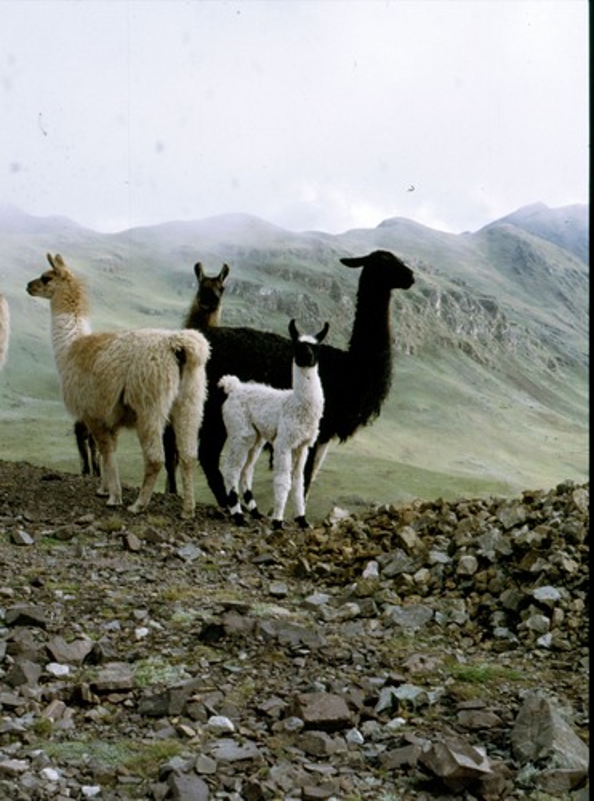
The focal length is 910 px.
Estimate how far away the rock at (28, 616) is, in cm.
735.9
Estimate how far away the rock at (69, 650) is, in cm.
673.8
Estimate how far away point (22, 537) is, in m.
10.812
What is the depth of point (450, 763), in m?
4.918
